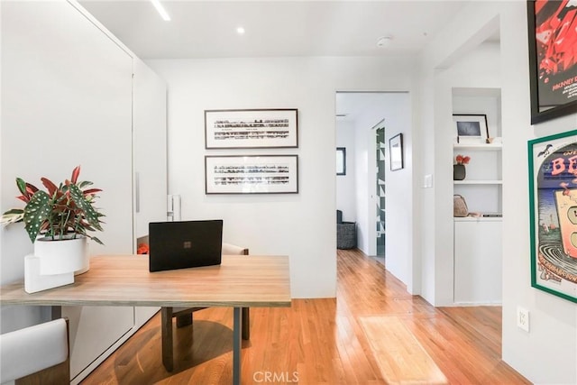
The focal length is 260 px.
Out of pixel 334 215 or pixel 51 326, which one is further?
pixel 334 215

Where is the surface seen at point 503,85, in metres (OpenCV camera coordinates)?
(1.49, -0.74, 1.81)

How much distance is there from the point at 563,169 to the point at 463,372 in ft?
4.56

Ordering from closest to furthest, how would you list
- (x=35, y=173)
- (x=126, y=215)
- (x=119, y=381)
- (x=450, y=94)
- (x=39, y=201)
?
(x=39, y=201)
(x=35, y=173)
(x=119, y=381)
(x=126, y=215)
(x=450, y=94)

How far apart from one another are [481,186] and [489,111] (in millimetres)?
855

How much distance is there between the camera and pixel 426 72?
2.76m

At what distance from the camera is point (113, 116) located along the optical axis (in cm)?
196

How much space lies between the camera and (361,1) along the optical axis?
2.05m

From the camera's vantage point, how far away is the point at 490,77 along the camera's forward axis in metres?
2.69

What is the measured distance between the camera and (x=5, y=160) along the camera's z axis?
1.24 m

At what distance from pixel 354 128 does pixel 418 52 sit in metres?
2.65

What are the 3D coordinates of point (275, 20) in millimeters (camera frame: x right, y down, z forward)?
(-114, -1507, 2279)

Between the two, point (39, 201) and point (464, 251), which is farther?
point (464, 251)

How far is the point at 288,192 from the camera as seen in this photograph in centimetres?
295

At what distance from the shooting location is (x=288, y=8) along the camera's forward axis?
6.98ft

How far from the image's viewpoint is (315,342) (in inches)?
81.2

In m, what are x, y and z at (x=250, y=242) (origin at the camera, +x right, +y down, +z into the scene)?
(-0.44, 0.57, 2.96)

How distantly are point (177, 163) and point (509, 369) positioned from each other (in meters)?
3.35

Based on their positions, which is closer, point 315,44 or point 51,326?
point 51,326

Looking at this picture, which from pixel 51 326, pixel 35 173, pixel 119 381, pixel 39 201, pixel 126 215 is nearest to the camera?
pixel 51 326

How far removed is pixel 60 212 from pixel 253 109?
2.10 metres

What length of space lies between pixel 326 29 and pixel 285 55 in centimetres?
62

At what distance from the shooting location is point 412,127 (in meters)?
2.96
